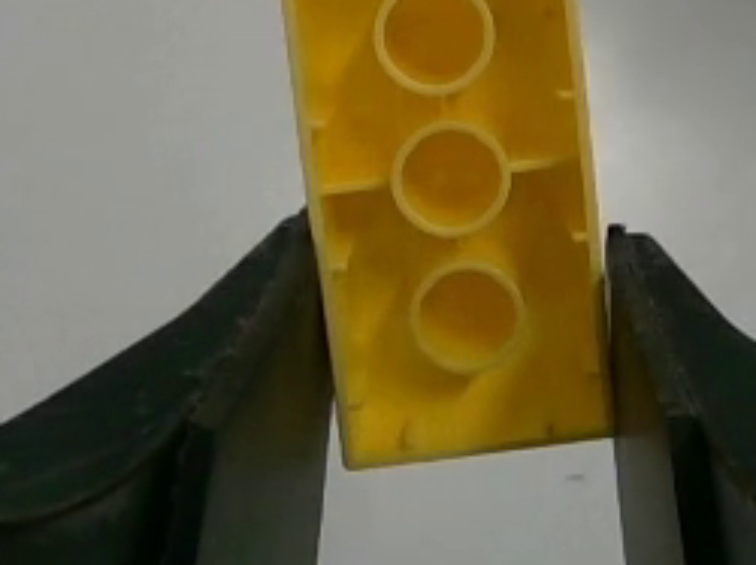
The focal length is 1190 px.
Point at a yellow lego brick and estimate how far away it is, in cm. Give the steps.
Pixel: (427, 4)
Endpoints: (309, 189), (588, 154)
Size in the image = √((588 - 309)² + (189 - 154)²) = 281 px
Physical size ≈ 3.1 cm
Depth = focal length · physical size / size in the image = 1190 · 3.1 / 281 = 13.1 cm
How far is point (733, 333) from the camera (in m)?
0.105
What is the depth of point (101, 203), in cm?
34.7
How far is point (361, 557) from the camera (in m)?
0.334
